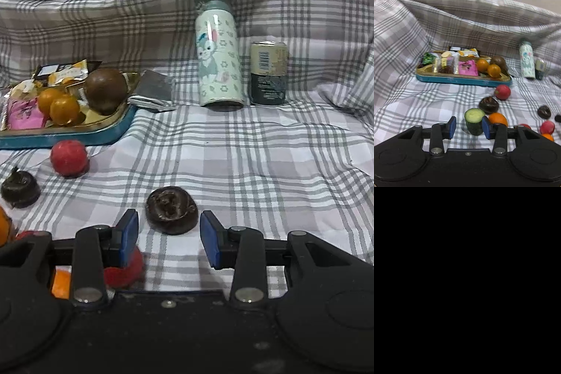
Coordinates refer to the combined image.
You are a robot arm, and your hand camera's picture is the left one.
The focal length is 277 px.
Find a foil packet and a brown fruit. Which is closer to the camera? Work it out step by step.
Foil packet: at (152, 91), depth ≈ 38.9 cm
Brown fruit: at (104, 90), depth ≈ 34.7 cm
Comparison: 34.7 < 38.9
Closer: brown fruit
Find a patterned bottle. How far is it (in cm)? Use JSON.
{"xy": [219, 54], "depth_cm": 36.7}
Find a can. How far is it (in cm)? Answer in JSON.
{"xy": [269, 73], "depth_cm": 36.3}
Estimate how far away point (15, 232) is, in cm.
21.9
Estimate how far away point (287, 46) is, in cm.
35.4
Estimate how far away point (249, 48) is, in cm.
39.0
